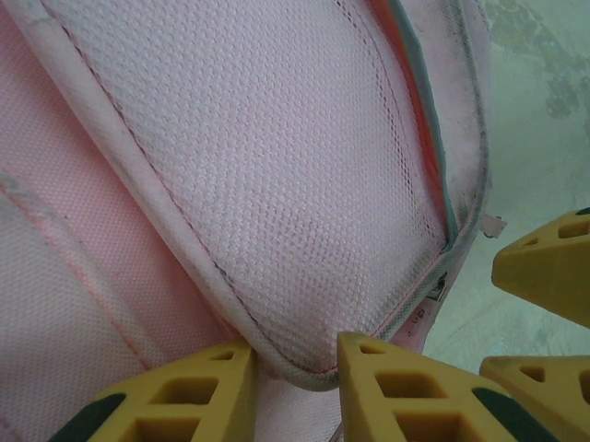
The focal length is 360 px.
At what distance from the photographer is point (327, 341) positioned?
0.305 feet

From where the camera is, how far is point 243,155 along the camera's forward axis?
0.271 feet

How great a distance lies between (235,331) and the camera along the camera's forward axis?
8.8cm

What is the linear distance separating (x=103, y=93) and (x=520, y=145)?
320 mm

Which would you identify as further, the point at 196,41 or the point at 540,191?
the point at 540,191

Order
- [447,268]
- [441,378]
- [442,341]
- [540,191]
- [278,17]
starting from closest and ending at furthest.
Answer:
[441,378]
[278,17]
[447,268]
[442,341]
[540,191]

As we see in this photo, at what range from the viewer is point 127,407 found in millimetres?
61

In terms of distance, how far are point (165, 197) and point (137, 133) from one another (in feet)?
0.045

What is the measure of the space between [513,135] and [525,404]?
270mm

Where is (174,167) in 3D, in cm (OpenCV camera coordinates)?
(-2.4, -1.1, 7.5)

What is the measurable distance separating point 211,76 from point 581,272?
0.454ft

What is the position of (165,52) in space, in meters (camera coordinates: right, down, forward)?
(-0.027, -0.035, 0.075)

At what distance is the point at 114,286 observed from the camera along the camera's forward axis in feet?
0.262

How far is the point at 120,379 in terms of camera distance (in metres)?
0.080

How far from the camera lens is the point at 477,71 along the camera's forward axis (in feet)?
0.463

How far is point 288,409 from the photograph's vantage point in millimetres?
106

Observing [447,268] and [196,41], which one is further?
[447,268]

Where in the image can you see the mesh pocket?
[295,184]
